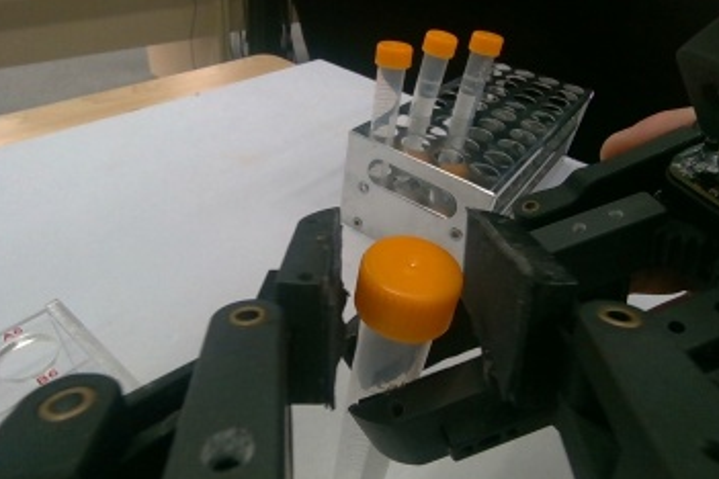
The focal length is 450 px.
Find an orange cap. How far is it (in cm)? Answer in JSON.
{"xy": [408, 287], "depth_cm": 8.3}
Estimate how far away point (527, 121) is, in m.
0.326
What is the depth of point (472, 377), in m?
0.095
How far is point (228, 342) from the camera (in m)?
0.064
